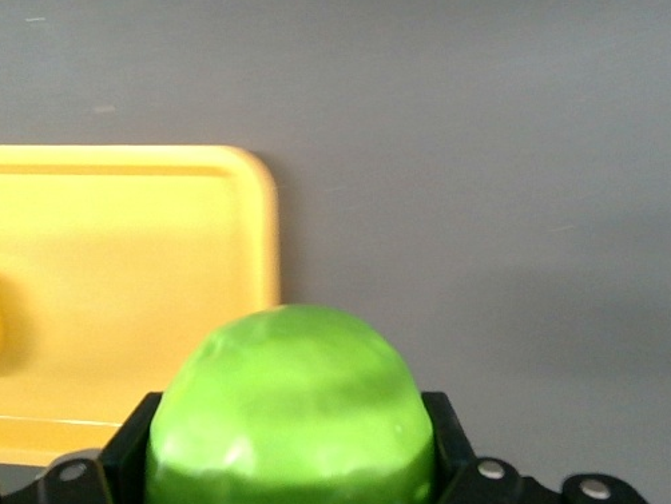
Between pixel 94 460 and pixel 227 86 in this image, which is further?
pixel 227 86

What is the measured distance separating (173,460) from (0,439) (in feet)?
1.339

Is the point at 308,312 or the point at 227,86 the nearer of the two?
the point at 308,312

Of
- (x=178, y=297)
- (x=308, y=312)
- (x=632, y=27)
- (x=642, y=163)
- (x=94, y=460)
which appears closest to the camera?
(x=94, y=460)

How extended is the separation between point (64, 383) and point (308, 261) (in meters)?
0.237

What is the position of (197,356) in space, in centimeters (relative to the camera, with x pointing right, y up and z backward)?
(-4.1, -3.1, -15.3)

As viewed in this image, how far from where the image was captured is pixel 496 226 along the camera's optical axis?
1.230 ft

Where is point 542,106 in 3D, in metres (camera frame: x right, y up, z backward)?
(0.140, 0.099, -0.352)

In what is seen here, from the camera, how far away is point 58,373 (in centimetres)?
43.2

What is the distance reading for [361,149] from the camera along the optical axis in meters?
0.368

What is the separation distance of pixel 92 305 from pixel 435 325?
0.272 m

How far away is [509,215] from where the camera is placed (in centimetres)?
37.2

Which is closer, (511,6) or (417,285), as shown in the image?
(511,6)

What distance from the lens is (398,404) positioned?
0.475ft

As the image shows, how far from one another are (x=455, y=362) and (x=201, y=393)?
0.300 m

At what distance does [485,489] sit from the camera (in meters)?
0.106

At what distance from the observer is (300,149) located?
37.1 cm

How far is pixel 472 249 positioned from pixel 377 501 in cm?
27.4

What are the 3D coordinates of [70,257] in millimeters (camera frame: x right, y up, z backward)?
(-211, -4, -403)

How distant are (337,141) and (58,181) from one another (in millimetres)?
217

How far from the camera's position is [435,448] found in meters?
0.128

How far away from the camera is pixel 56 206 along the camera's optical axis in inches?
15.48

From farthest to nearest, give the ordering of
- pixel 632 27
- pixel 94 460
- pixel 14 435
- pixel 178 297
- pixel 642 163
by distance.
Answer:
pixel 14 435
pixel 178 297
pixel 642 163
pixel 632 27
pixel 94 460
